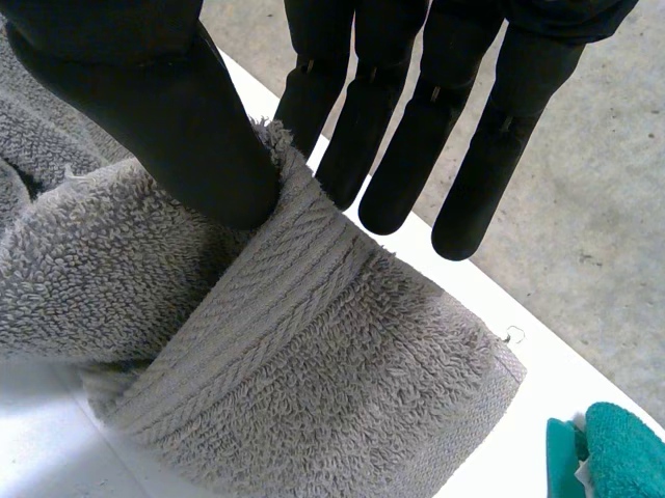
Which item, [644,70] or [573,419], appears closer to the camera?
[573,419]

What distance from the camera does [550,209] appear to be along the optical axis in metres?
0.556

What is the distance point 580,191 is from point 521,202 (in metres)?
0.073

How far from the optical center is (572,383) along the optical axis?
475 mm

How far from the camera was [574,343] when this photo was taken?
1.885ft

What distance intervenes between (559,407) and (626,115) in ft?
1.184

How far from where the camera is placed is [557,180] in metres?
0.545

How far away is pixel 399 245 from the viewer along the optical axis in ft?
1.634

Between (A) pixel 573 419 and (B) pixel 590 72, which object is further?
(B) pixel 590 72

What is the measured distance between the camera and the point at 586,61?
50.4 cm

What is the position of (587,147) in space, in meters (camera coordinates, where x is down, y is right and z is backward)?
(-0.126, 0.333, -0.522)

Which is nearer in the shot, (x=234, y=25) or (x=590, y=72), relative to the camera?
(x=590, y=72)

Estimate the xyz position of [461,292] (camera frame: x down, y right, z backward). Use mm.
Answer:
(57, 162, -500)

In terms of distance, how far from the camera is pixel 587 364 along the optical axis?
564 millimetres

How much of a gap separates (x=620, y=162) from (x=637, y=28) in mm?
154

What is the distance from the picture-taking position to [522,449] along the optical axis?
0.311 metres

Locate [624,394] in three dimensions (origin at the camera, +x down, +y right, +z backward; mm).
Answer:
(206, 407, -557)

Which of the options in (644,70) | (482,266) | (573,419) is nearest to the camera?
(573,419)

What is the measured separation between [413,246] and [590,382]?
28.7 centimetres

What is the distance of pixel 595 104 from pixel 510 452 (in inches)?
17.34

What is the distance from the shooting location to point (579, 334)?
0.570 m

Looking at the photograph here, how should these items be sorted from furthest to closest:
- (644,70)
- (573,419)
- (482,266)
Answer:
(482,266) → (644,70) → (573,419)

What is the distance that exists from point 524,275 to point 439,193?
0.562 ft
